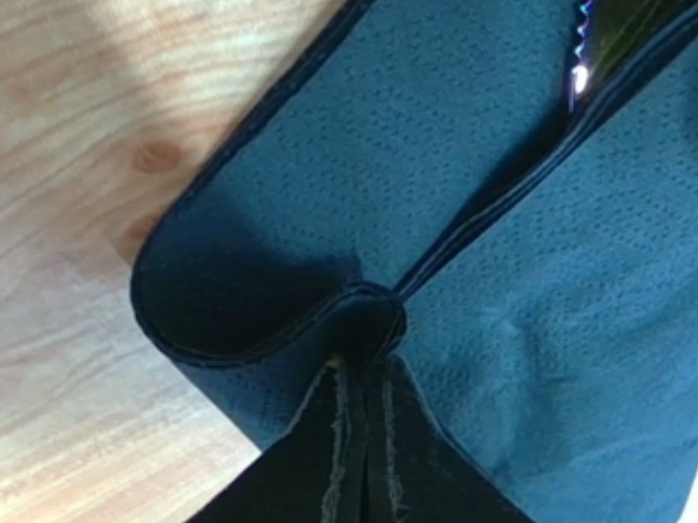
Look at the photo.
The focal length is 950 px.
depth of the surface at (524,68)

115 mm

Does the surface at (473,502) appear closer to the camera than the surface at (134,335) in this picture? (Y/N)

Y

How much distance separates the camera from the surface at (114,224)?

114 mm

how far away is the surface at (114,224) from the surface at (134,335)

22 mm

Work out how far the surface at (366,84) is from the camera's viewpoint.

108 mm

